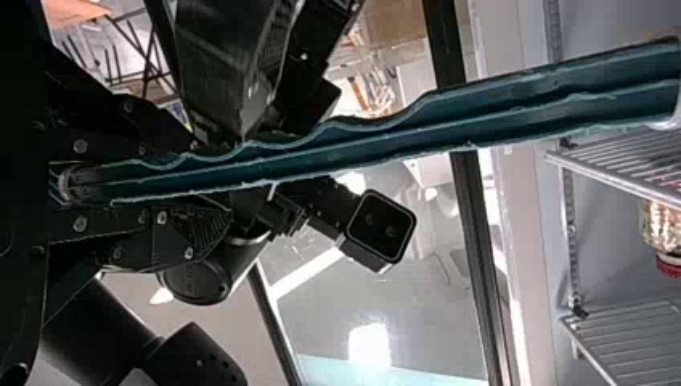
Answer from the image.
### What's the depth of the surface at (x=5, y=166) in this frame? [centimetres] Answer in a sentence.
Along the camera's viewing axis, the surface at (x=5, y=166) is 9.0cm out.

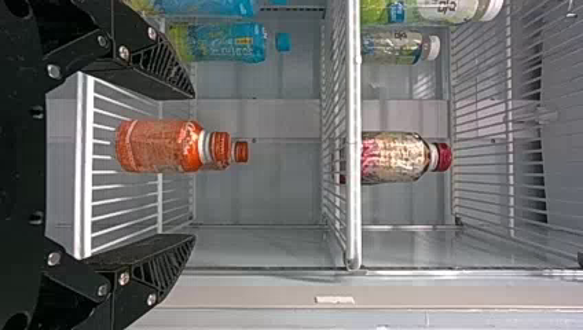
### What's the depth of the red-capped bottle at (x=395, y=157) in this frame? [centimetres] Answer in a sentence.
Along the camera's viewing axis, the red-capped bottle at (x=395, y=157) is 36.4cm out.

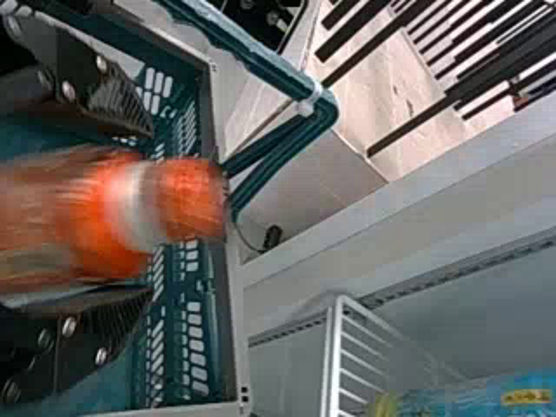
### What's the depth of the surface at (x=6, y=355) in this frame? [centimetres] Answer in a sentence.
Along the camera's viewing axis, the surface at (x=6, y=355) is 10.7cm out.

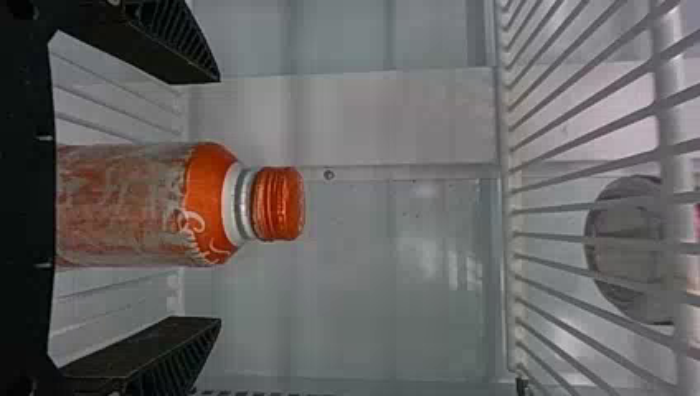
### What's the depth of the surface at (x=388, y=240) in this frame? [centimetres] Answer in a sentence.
Along the camera's viewing axis, the surface at (x=388, y=240) is 32.2cm out.

